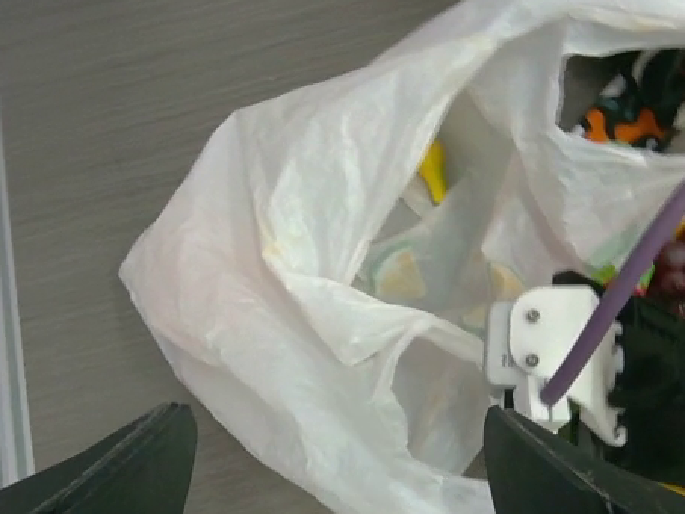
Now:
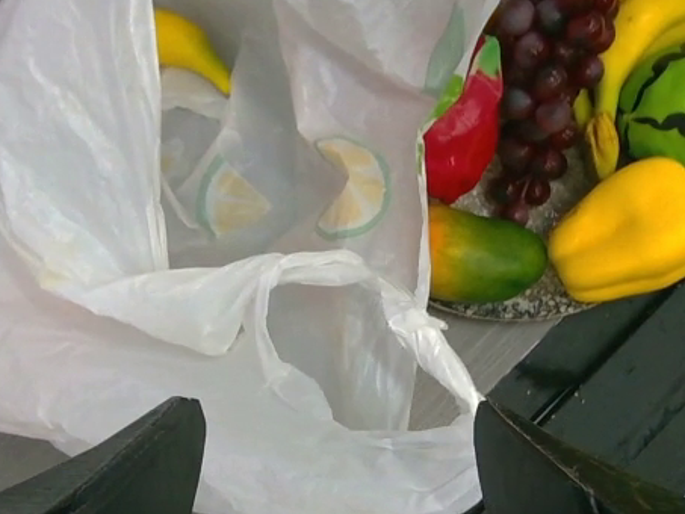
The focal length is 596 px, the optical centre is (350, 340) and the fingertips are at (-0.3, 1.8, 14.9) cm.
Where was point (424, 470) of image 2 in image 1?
[456, 508]
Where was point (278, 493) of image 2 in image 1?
[347, 471]
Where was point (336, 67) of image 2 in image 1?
[530, 220]
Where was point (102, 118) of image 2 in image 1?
[367, 172]
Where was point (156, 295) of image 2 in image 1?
[338, 299]
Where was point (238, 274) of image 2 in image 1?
[399, 314]
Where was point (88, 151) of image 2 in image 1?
[345, 187]
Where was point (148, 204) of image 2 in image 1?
[363, 240]
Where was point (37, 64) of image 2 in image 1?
[347, 122]
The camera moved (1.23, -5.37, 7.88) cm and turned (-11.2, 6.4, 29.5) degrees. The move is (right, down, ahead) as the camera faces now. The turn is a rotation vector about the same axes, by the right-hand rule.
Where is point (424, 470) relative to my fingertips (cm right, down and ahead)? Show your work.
Same point in image 1: (456, 508)
Lens distortion: small
With the camera's turn undone = (456, 508) rotated by (11.2, -6.4, -29.5) degrees = (426, 337)
Disparity in y = 337 - 470 = -133 px
Pixels from centre = 337 - 340 = -3 px
Depth = (focal length * move down - pixels from centre * move ahead) / disparity = (596 * (-5.37) - (-3) * 7.88) / (-133) = (-3200.52 - (-23.64)) / (-133) = -3176.88 / (-133) = 23.9 cm
Right of the camera = (x - centre x) * depth / focal length = (424 - 350) * 23.9 / 596 = 3.0 cm
Down from the camera = (y - centre y) * depth / focal length = (470 - 340) * 23.9 / 596 = 5.2 cm
Offset = (right, down, depth) - fingertips = (3.0, 5.2, 23.9) - (-0.3, 1.8, 14.9) = (3.3, 3.4, 9.0) cm
If I closed now, would that point be between the fingertips? no
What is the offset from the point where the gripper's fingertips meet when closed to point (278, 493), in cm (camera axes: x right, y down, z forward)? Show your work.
Same point in image 1: (347, 471)
Lens distortion: small
With the camera's turn undone = (347, 471) rotated by (11.2, -6.4, -29.5) degrees = (318, 359)
Disparity in y = 359 - 493 = -134 px
Pixels from centre = 359 - 340 = 19 px
Depth = (focal length * move down - pixels from centre * move ahead) / disparity = (596 * (-5.37) - 19 * 7.88) / (-134) = (-3200.52 - 149.72) / (-134) = -3350.24 / (-134) = 25.0 cm
Right of the camera = (x - centre x) * depth / focal length = (278 - 350) * 25.0 / 596 = -3.0 cm
Down from the camera = (y - centre y) * depth / focal length = (493 - 340) * 25.0 / 596 = 6.4 cm
Offset = (right, down, depth) - fingertips = (-3.0, 6.4, 25.0) - (-0.3, 1.8, 14.9) = (-2.7, 4.6, 10.1) cm
If I closed now, would that point be between the fingertips? no
